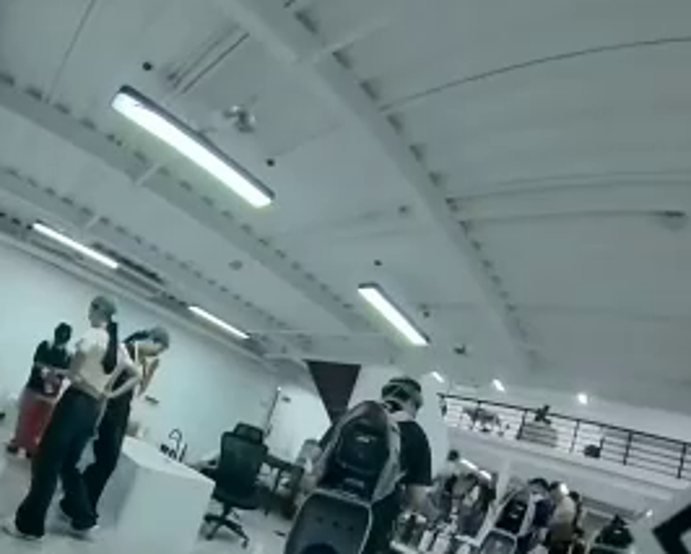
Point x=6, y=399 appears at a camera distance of 3.22 m.
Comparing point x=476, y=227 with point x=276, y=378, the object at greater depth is point x=276, y=378.
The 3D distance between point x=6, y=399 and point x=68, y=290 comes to 1.54 m.
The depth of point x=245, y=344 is 4.56 m.
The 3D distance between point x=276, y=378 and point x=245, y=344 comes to 0.57 m.
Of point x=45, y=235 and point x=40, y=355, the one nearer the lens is point x=40, y=355.
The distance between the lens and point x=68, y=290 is 3.97 m.
